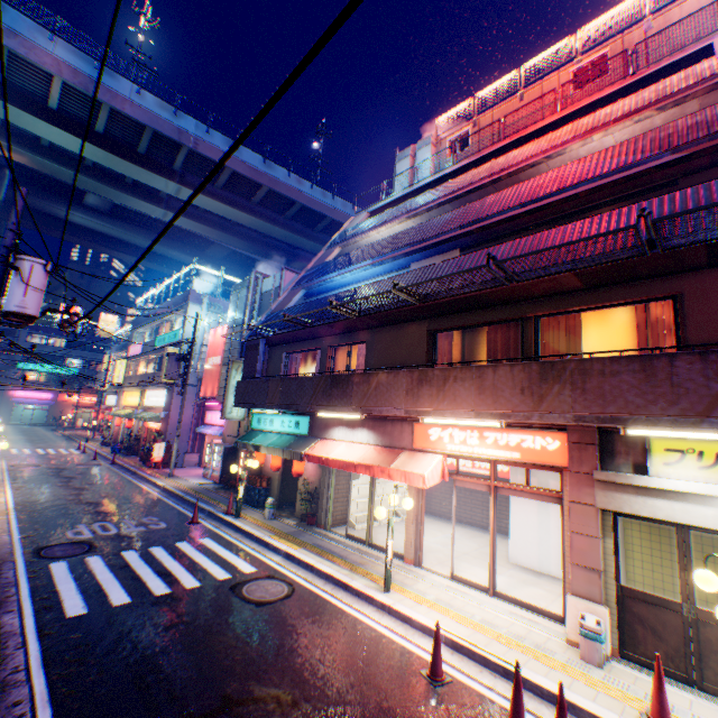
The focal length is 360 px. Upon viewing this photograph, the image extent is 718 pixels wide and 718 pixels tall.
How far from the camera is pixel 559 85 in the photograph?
15.8m

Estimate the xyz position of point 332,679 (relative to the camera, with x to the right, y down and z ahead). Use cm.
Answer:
(-42, 514, 576)

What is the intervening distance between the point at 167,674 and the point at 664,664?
8.21 meters

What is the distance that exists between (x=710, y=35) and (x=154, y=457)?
31784mm

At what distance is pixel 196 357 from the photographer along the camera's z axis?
86.7 feet

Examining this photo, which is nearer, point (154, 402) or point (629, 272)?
point (629, 272)

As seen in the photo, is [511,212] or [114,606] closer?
[114,606]

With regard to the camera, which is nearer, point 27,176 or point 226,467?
point 226,467

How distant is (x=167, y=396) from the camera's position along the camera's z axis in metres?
26.1

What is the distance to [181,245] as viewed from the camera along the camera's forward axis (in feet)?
157

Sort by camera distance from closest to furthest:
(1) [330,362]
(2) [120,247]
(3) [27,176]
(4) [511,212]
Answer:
(4) [511,212]
(1) [330,362]
(3) [27,176]
(2) [120,247]

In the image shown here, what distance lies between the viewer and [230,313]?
24.4 m

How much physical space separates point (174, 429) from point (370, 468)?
19.9m

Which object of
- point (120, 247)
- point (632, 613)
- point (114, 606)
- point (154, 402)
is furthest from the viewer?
point (120, 247)

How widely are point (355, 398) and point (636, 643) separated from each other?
7.84 metres

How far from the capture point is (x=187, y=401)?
85.0ft

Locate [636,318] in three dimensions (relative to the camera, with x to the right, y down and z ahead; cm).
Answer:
(601, -89, 777)

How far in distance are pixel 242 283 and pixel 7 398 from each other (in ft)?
187

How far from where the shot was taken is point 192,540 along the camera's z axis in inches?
453

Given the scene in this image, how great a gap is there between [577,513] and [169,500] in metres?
16.1

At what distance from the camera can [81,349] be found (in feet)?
206

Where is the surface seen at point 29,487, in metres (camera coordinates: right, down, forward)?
(-15.31, 5.97, 16.69)

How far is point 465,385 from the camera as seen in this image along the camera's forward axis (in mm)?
8469
